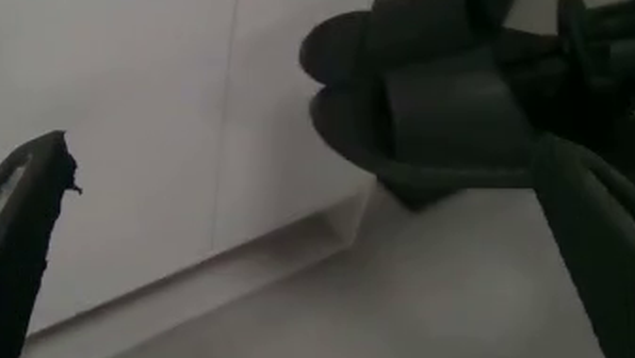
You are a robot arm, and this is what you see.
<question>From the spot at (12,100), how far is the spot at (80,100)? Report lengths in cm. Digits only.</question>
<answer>4.3</answer>
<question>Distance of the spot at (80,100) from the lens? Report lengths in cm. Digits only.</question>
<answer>36.9</answer>
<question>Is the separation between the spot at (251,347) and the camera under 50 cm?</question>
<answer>no</answer>
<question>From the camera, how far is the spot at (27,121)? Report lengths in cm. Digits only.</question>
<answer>35.0</answer>
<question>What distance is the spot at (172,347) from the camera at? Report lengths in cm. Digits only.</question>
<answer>69.1</answer>
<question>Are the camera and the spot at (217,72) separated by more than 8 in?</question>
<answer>yes</answer>
